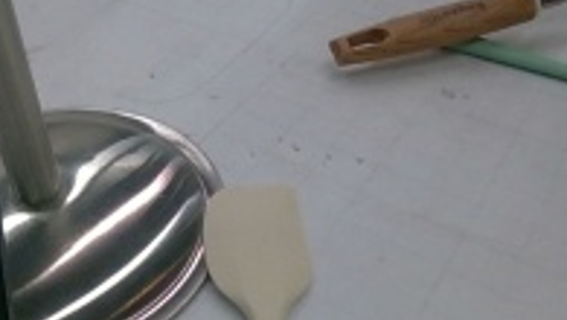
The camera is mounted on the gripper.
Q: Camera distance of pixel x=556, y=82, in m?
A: 0.347 m
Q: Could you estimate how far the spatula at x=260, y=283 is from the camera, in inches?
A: 9.5 in
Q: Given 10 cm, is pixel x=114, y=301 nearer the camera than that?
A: no
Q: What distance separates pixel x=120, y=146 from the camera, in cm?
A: 28.8 cm
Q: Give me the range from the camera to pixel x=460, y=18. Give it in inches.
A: 13.7 in
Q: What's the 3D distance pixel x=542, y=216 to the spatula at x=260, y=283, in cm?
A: 12.5 cm
